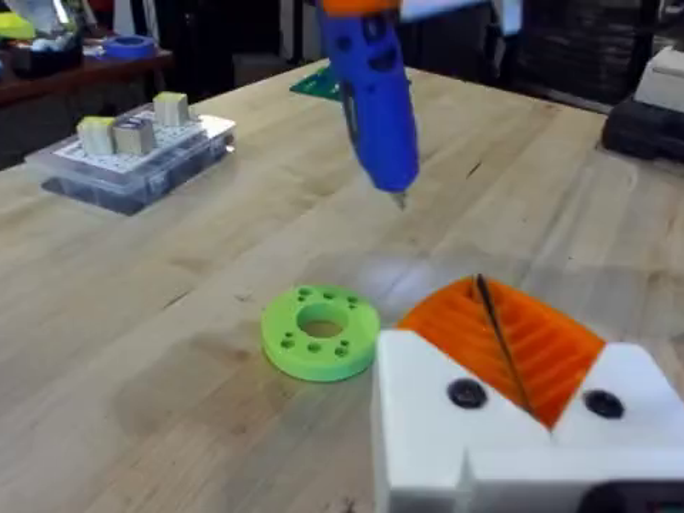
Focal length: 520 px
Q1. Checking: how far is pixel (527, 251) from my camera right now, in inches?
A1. 20.1 in

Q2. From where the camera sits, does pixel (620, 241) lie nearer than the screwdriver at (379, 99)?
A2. No

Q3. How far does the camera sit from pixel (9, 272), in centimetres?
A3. 44.6 cm

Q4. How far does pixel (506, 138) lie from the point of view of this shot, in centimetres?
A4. 74.0 cm

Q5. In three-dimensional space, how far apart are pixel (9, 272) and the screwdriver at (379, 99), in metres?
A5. 0.353 m

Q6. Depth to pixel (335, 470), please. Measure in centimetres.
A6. 30.9 cm

